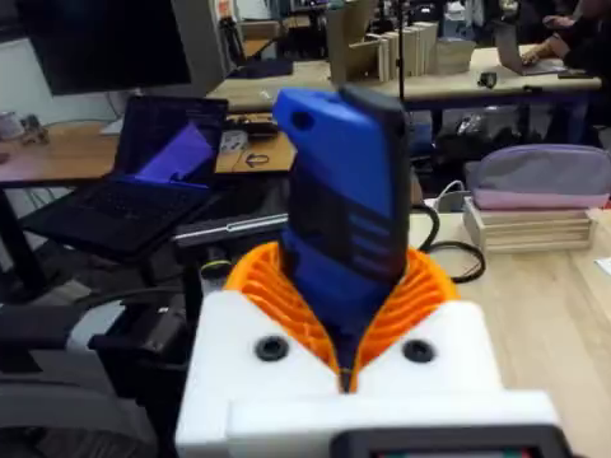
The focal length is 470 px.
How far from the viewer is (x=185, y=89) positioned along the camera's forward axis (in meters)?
2.719

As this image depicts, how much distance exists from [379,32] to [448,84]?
54.2cm

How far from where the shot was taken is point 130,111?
1152 mm

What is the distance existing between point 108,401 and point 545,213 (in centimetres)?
69.2

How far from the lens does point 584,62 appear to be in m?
2.132

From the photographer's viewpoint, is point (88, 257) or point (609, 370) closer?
point (609, 370)

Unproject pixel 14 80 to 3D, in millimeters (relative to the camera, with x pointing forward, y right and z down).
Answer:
(2213, -1333, -684)

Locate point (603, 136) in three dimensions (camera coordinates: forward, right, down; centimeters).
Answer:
(317.6, 212.3, -65.8)

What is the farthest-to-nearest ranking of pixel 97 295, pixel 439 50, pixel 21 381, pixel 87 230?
1. pixel 439 50
2. pixel 97 295
3. pixel 87 230
4. pixel 21 381

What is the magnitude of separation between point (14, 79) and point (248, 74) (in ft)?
3.836

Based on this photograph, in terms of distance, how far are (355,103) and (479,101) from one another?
2.170m

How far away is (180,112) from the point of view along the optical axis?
1087 mm

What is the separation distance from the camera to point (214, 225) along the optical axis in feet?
0.916

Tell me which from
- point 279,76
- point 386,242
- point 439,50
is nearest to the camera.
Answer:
point 386,242

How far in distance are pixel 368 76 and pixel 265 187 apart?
1.248m

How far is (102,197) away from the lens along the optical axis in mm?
1026

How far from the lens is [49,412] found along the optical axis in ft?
1.351

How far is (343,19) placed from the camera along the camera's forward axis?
7.580 feet

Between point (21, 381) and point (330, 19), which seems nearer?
point (21, 381)

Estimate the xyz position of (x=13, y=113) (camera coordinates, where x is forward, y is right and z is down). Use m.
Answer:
(1.932, -1.167, -0.464)

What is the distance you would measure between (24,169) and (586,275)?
1.629 m

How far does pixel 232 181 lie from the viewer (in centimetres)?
140.5

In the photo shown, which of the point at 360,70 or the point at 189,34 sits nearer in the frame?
the point at 360,70
